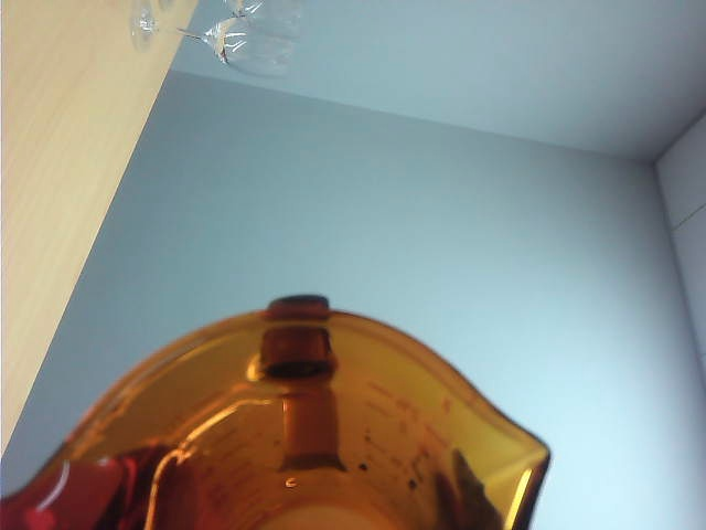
Could you estimate how far the surface at x=564, y=181 is from the camera (meters)? Digits only.
2.19

Which sits closer to the camera, the surface at x=626, y=256 or the surface at x=44, y=417, in this frame?
surface at x=44, y=417

From this vantage point, how far off is the surface at x=665, y=329 (meters)? Digits only.
1.90

how far away is the surface at x=577, y=163 from the camera in this shot
Measure in meters. Digits only.
2.25

Give me the depth of the surface at x=75, y=233. Measure in meters. Digits only.
0.60

